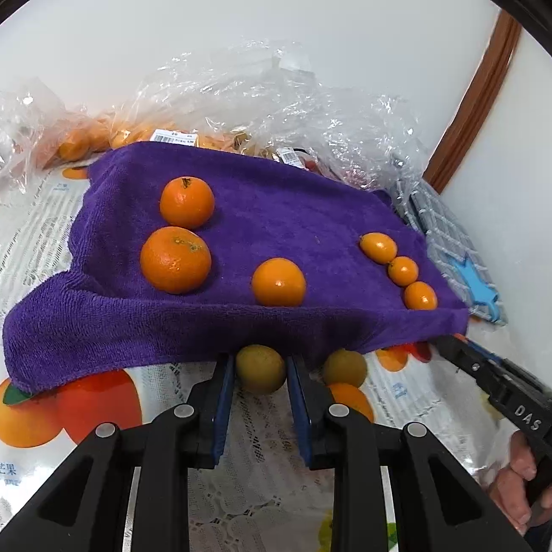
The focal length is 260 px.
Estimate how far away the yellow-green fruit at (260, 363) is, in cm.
12.2
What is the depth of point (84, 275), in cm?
9.6
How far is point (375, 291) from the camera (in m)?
0.23
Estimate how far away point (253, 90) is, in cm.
29.2
